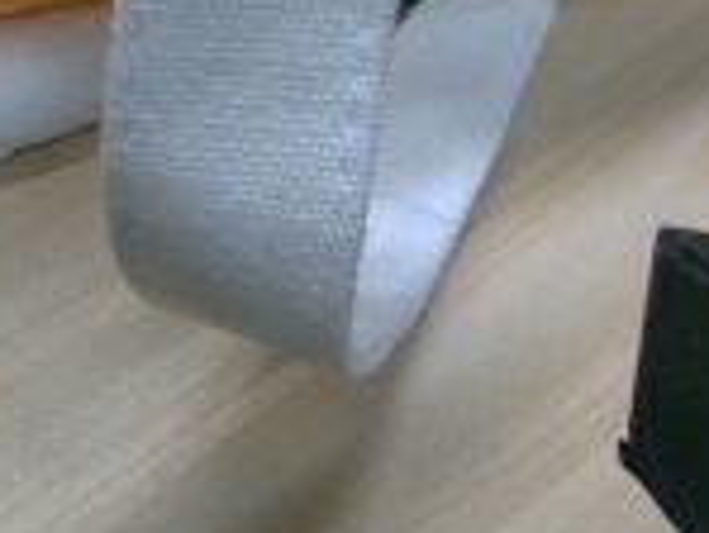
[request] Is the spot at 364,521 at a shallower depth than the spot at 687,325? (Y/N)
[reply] N
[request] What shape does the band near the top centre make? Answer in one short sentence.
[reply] It bends into a U-shaped loop.
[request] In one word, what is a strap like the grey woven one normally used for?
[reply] Fastening
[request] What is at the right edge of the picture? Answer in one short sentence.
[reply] It is a dark, nearly black object with straight edges, only partly in view.
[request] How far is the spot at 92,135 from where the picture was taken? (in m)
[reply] 0.167
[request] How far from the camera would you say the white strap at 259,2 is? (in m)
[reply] 0.086
